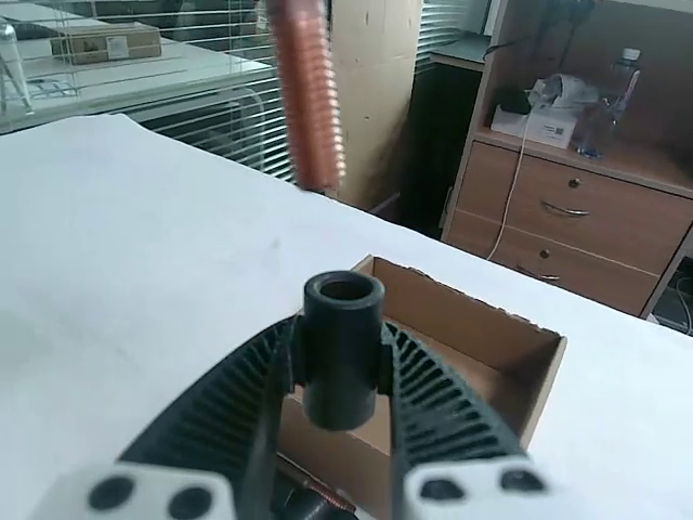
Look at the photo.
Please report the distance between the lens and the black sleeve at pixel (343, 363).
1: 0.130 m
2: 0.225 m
1
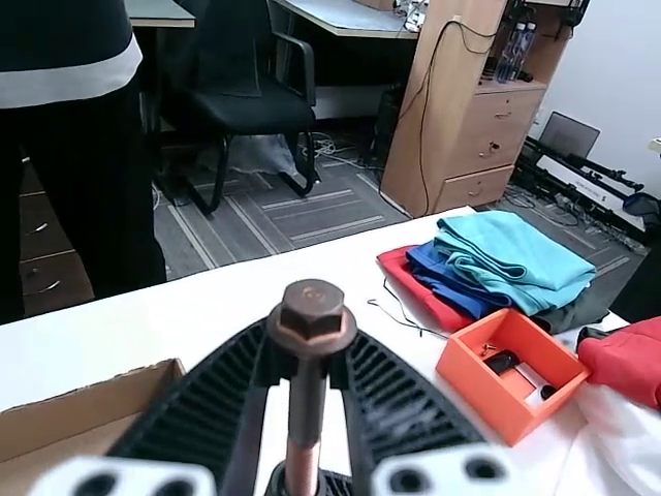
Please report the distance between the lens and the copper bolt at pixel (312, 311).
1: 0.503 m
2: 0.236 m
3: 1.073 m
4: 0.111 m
4
